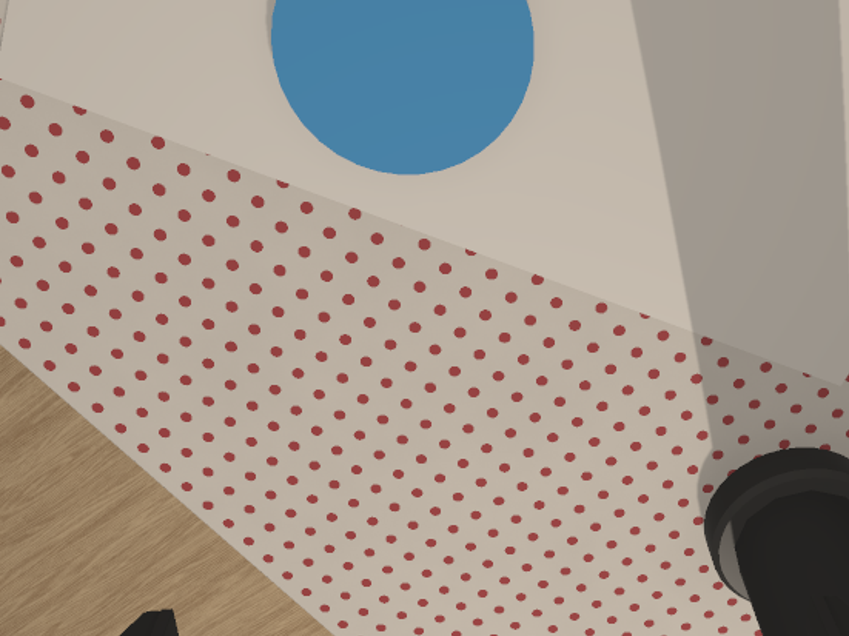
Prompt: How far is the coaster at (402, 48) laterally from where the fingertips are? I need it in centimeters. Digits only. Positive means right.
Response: -3.1

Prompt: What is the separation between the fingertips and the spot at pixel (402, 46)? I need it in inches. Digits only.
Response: 11.2

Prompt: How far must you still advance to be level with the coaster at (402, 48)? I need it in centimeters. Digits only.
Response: 28.2

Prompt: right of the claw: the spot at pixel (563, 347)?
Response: Yes.

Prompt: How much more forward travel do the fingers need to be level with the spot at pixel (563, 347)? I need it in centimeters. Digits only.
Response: 28.8

